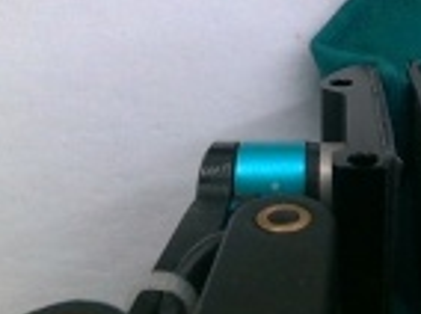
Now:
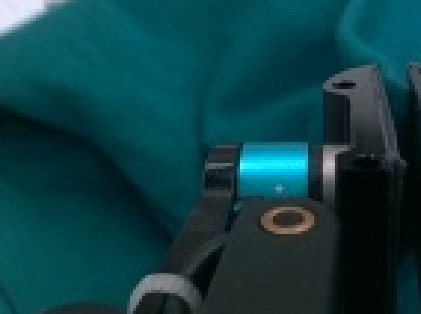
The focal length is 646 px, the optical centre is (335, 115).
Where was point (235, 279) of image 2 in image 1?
on the gripper
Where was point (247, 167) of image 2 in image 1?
moved
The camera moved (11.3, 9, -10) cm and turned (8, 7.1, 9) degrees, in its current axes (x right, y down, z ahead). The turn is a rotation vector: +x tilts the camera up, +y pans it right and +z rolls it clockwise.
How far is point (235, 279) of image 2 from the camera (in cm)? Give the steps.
Match in image 1: it moves with the camera, so can't triangulate
Depth ~ 6.3 cm
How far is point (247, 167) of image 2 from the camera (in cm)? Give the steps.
Match in image 1: it moved, so can't triangulate
Depth ~ 8.8 cm
